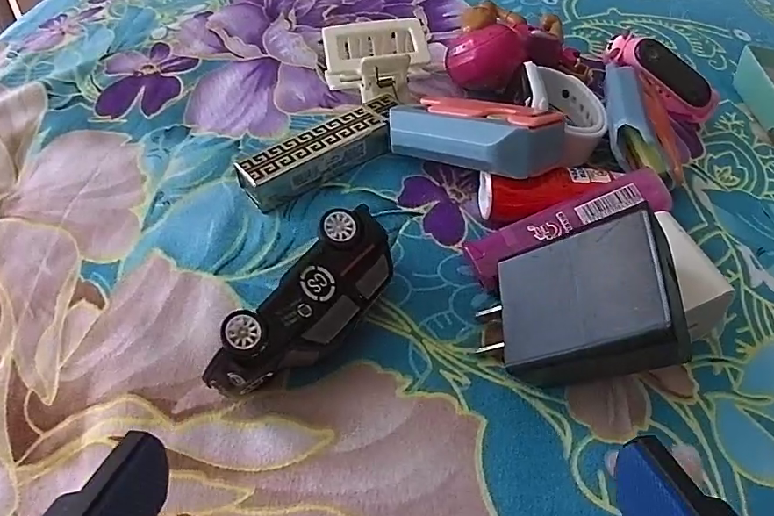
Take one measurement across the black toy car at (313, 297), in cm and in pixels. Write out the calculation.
Real size ≈ 7.0 cm
Opposite edges: (224, 393), (381, 226)
Apparent size = √((381 − 224)² + (393 − 226)²) = 229 px
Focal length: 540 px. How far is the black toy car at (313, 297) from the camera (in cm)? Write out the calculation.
Depth = focal length × real size ÷ apparent size = 540 × 7.0 ÷ 229 = 16.5 cm
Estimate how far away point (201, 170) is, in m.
0.231
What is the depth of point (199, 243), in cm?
20.2
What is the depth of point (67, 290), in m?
0.193
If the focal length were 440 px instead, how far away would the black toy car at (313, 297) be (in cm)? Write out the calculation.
Depth = focal length × real size ÷ apparent size = 440 × 7.0 ÷ 229 = 13.4 cm
